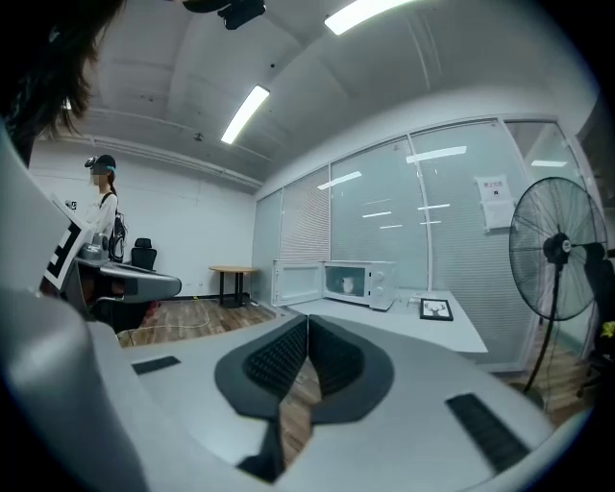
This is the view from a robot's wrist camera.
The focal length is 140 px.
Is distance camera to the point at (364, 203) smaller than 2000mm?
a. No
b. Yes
b
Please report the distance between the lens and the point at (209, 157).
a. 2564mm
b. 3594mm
a
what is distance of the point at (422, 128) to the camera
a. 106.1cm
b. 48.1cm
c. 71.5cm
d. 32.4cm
a
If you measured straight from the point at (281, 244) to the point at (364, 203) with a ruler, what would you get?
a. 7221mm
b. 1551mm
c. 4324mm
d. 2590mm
b
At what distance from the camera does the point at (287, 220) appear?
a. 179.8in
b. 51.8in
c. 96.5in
c
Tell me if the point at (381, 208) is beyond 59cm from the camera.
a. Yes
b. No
a
